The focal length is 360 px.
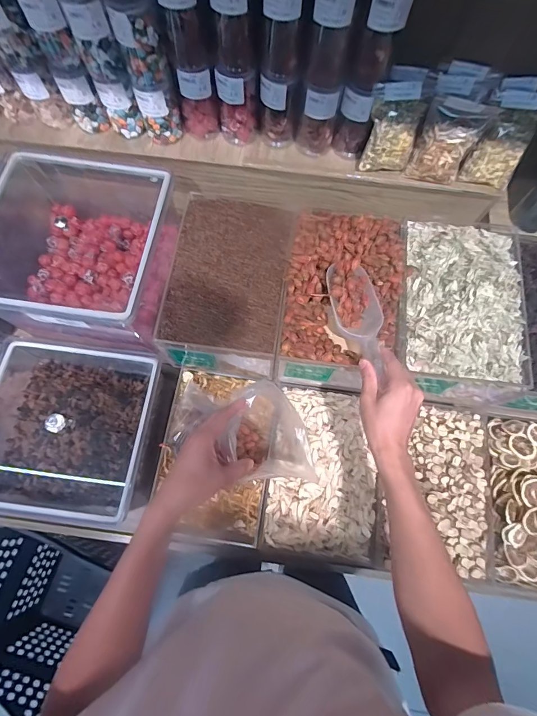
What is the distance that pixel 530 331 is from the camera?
612 millimetres

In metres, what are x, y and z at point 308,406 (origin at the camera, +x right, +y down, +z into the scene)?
(0.075, 0.091, 0.693)

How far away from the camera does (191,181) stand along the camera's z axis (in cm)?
70.0

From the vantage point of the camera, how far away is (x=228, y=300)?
0.595 metres

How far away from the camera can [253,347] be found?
59.6cm

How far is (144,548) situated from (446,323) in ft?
1.705

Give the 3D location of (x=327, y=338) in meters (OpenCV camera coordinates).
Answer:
(0.099, -0.032, 0.608)

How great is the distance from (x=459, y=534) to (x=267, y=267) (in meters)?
0.557

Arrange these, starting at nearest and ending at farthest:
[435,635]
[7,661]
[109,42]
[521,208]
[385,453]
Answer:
[435,635], [385,453], [109,42], [521,208], [7,661]

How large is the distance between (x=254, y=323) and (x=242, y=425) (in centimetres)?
20.1

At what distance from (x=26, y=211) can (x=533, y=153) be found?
0.965 m

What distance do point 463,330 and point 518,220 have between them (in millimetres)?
281

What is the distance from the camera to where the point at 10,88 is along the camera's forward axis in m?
0.617

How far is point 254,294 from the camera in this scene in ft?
1.982

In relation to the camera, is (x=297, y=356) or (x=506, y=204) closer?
(x=297, y=356)

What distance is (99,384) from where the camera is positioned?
0.728 m

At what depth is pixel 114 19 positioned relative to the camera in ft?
1.644

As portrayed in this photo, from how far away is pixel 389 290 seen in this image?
62.7cm

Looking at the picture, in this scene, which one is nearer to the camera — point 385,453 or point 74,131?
point 385,453

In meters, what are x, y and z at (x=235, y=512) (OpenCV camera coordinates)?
(-0.061, 0.281, 0.665)

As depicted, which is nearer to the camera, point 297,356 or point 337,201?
point 297,356

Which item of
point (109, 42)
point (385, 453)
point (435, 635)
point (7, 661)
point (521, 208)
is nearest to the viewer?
point (435, 635)

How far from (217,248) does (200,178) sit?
0.588 feet
